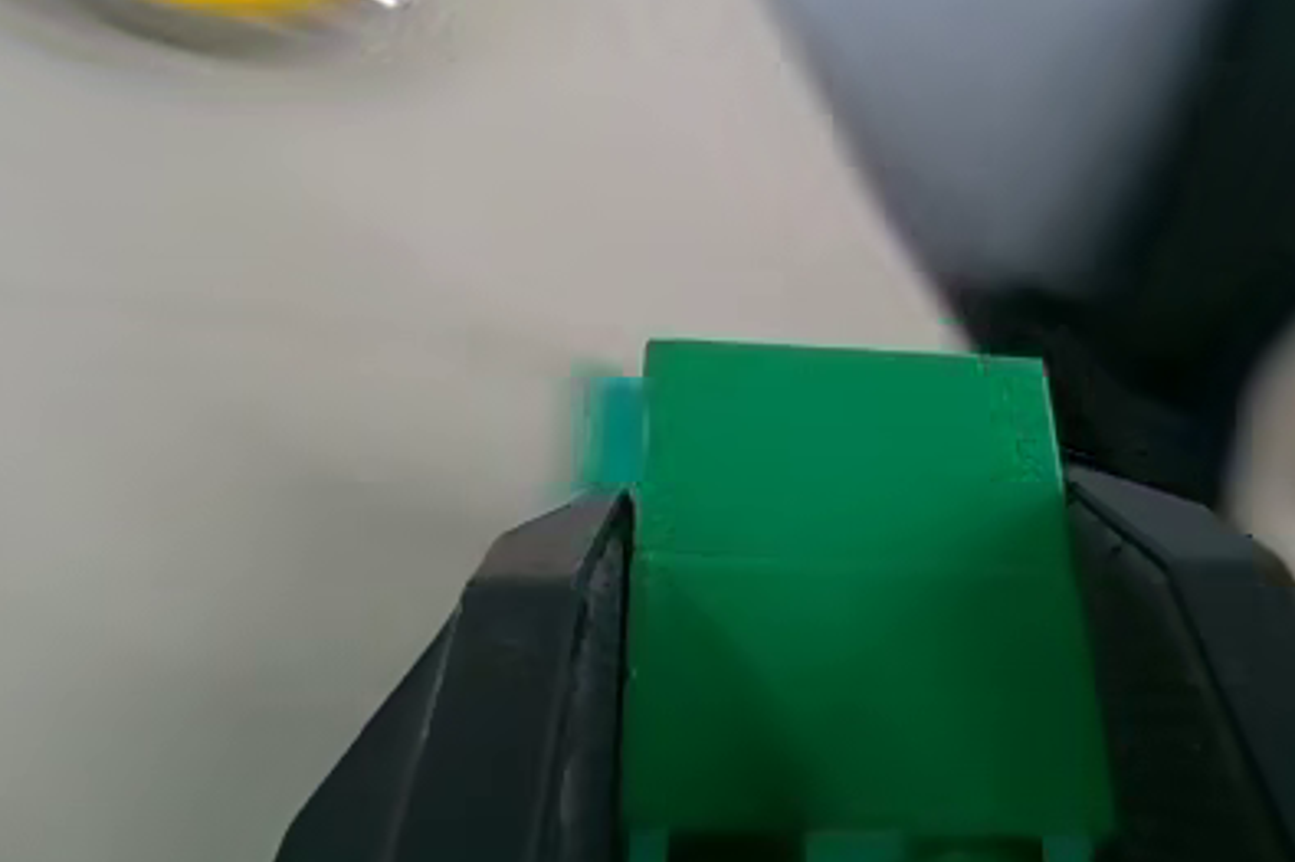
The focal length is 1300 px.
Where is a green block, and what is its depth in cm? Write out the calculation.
Location: (857, 634)
Opposite edges: (633, 585), (1072, 594)
Apparent size = sqrt((1072 - 633)^2 + (594 - 585)^2) = 439 px
Actual size ≈ 3.0 cm
Depth = focal length * actual size / apparent size = 1300 * 3.0 / 439 = 8.9 cm
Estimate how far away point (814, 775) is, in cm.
8.3
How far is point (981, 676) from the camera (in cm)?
8.7
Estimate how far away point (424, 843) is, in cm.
6.2
